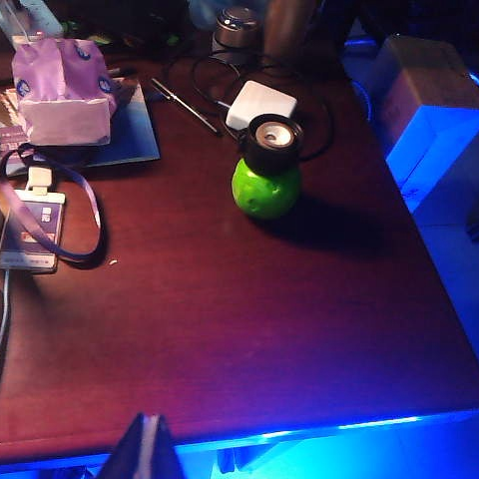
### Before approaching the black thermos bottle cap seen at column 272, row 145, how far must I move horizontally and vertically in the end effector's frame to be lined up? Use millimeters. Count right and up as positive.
[89, -63]

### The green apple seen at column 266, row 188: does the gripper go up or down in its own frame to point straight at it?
down

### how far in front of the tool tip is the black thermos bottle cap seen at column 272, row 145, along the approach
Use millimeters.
399

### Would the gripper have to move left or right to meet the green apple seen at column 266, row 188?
right

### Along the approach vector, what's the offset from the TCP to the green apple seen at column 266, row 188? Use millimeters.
403

